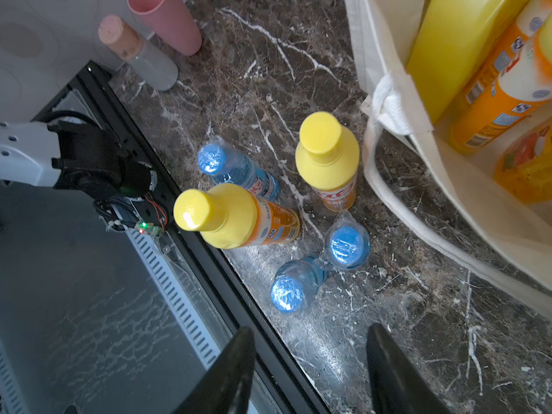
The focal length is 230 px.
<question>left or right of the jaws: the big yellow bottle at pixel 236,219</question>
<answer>left</answer>
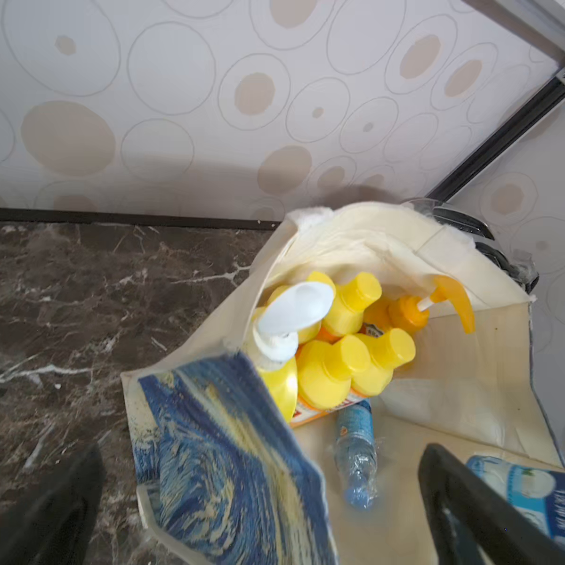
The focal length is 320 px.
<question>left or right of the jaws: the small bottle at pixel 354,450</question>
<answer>right</answer>
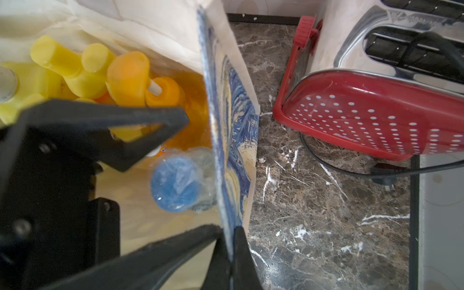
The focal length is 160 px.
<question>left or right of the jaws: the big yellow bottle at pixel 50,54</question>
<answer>left</answer>
